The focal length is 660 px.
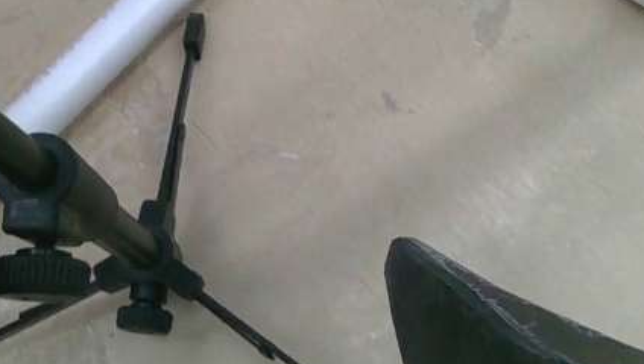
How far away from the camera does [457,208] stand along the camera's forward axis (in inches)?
11.88

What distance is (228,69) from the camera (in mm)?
315

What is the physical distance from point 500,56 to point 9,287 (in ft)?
0.831

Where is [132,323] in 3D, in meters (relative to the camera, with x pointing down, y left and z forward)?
(0.054, 0.072, 0.244)

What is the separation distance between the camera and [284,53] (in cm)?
31.8

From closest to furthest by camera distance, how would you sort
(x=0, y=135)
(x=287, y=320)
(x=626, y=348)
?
(x=626, y=348)
(x=0, y=135)
(x=287, y=320)

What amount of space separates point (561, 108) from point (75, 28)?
0.781 feet

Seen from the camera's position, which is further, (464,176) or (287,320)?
(464,176)

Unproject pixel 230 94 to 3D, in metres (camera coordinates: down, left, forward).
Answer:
(-0.042, 0.045, 0.312)

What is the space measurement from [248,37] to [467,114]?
110mm

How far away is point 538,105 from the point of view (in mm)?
317

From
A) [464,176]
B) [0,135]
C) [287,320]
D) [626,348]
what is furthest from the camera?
[464,176]

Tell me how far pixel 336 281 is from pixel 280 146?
6.6 centimetres

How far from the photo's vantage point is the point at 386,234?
29.7 centimetres

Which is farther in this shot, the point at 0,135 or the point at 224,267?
the point at 224,267

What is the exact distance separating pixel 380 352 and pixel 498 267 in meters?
0.063

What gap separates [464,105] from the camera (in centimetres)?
31.5

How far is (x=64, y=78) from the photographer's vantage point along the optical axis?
0.281 m

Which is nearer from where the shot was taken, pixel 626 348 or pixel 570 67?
pixel 626 348

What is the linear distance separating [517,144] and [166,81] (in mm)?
166

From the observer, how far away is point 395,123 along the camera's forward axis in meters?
0.311

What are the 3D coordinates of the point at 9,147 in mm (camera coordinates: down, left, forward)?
(-6, 61, 120)

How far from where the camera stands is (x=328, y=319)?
28.6cm
